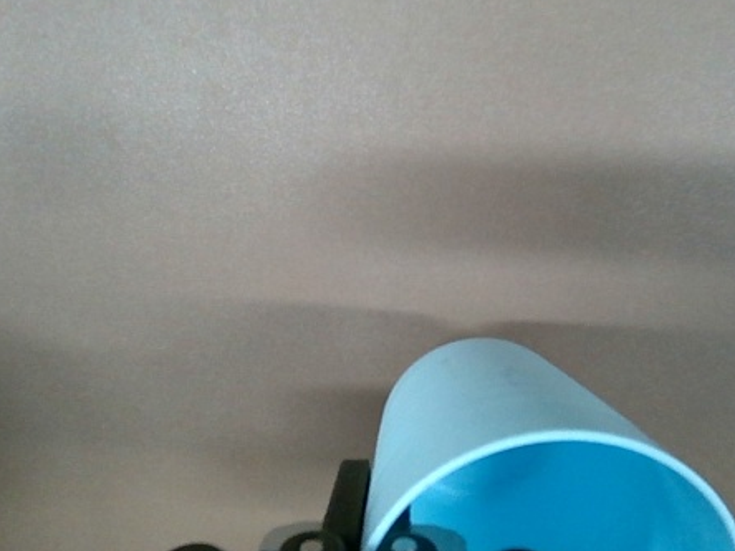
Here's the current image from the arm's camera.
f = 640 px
Tell me the distance from the viewpoint to the surface at (303, 179). No need to be exact. Say it as you would aloud.
Answer:
Twenty-one centimetres
Tell me the distance from the viewpoint to the surface at (93, 167). No need to be exact. Say it as you would aloud.
Answer:
Twenty-two centimetres
Tell me the distance from the viewpoint to the surface at (596, 106). No need to be exact. Say it as you would aloud.
Answer:
Twenty centimetres
Tell me the distance from the viewpoint to the surface at (379, 467). No need to be exact. Say it as you would aloud.
Answer:
Fourteen centimetres
Tell me the distance from the viewpoint to the surface at (545, 426). No need to be exact. Say it as you would aloud.
Answer:
Eleven centimetres
Tell me the distance from the viewpoint to the surface at (626, 338). No need to be exact. Say it as you would aloud.
Answer:
Twenty-one centimetres
